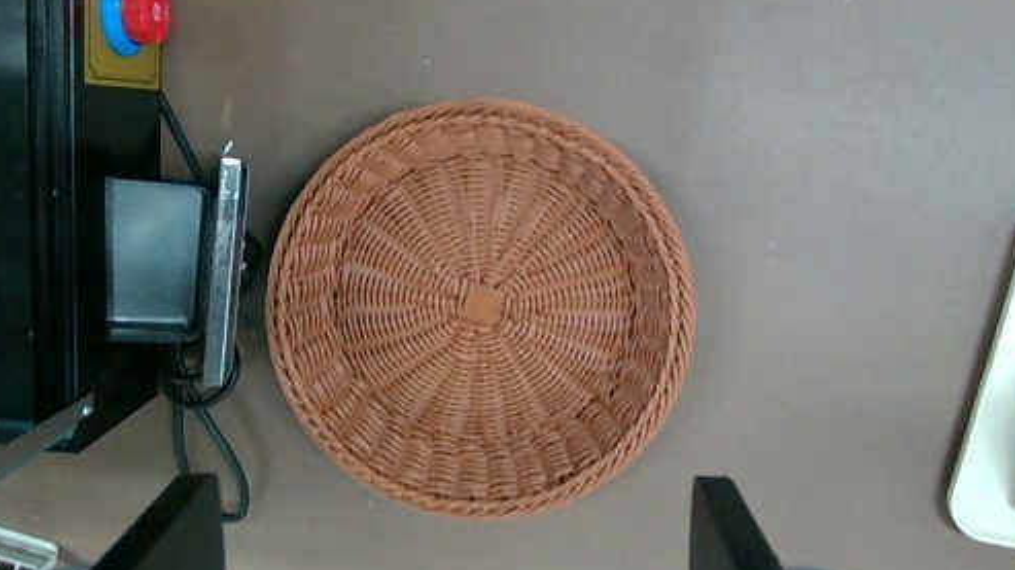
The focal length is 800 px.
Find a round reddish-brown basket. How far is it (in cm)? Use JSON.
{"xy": [482, 307], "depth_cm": 58.0}
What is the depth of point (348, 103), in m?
0.58
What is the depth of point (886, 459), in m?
0.61
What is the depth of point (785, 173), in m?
0.58
